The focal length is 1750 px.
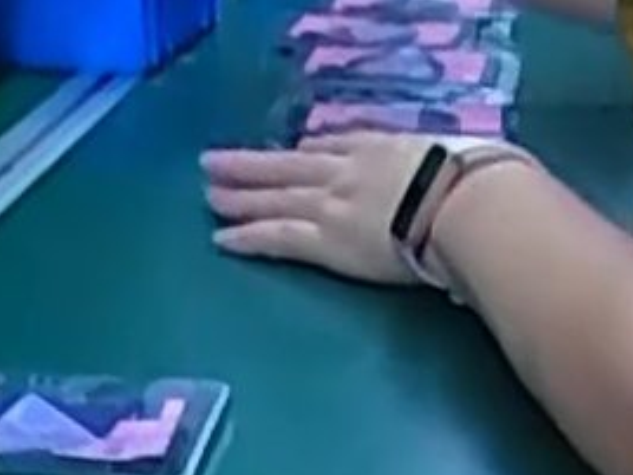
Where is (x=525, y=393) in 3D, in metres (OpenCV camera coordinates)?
(0.070, 0.053, 0.596)

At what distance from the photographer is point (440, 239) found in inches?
26.39

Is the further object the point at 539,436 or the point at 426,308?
the point at 426,308

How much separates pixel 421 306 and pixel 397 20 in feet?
1.288

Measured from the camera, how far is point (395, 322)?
2.270 ft

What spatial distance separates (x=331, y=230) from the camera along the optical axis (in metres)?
0.724

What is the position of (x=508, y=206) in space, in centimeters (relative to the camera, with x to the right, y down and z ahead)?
(7.1, -1.1, 64.9)

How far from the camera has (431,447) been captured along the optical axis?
23.21 inches

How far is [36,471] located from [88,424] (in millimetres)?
37

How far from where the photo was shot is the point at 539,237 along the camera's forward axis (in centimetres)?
61.7

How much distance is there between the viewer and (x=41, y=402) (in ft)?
2.019

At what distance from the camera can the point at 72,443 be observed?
593 mm

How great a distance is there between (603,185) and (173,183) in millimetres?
236

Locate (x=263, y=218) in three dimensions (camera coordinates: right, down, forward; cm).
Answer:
(-2.3, -0.8, 75.3)

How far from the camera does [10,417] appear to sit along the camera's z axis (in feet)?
1.991

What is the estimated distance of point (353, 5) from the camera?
1.072 metres

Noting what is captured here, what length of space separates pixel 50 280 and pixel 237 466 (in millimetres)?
174

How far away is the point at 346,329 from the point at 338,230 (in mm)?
47
